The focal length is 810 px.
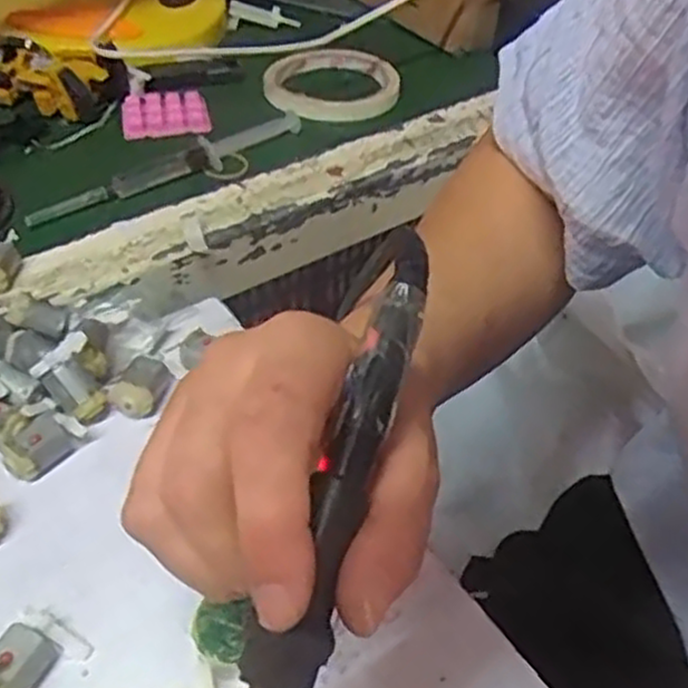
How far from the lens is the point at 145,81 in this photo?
0.59m

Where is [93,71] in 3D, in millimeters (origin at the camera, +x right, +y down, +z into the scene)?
(-179, -194, 580)

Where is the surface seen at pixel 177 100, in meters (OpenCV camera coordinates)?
(-0.118, -0.172, 0.577)

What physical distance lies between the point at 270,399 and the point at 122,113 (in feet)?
1.44

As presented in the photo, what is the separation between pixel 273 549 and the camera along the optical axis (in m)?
0.19

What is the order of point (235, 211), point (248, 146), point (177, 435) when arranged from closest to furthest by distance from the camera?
point (177, 435) < point (235, 211) < point (248, 146)

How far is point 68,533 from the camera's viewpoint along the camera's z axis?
33.8 cm

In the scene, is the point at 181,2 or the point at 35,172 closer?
the point at 35,172

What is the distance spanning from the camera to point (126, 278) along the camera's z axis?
438 millimetres

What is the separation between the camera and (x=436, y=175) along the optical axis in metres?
0.54

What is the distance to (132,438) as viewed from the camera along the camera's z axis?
37.7cm

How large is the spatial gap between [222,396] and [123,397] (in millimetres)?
169

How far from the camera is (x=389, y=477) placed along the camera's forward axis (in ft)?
0.73

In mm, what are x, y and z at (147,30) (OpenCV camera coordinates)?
(-154, -245, 637)

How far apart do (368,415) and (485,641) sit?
0.14 meters

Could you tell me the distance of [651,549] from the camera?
38.6cm

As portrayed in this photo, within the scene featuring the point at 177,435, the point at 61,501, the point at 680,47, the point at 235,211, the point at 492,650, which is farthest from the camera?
the point at 235,211

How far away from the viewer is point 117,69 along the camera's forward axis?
0.58 metres

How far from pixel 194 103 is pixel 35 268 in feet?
0.66

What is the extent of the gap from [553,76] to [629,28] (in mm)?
49

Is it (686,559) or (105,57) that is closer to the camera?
(686,559)

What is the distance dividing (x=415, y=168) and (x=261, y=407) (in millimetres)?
363

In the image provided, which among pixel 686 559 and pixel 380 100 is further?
pixel 380 100
